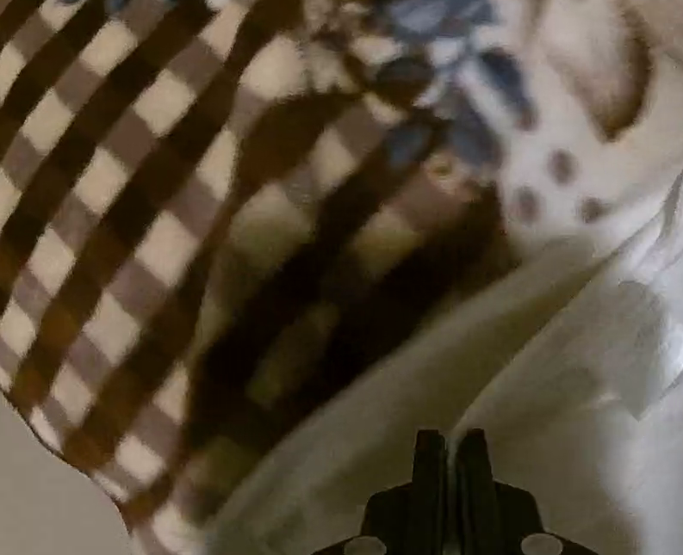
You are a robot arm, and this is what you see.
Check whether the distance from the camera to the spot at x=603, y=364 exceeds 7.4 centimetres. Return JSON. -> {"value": true}
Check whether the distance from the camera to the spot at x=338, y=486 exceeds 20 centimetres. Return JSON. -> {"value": false}
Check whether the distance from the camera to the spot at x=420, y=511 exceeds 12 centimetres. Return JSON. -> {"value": false}
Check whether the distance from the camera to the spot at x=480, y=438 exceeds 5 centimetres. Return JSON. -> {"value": true}
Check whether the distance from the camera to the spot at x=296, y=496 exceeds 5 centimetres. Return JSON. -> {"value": true}
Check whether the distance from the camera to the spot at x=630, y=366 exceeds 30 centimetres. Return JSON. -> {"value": false}
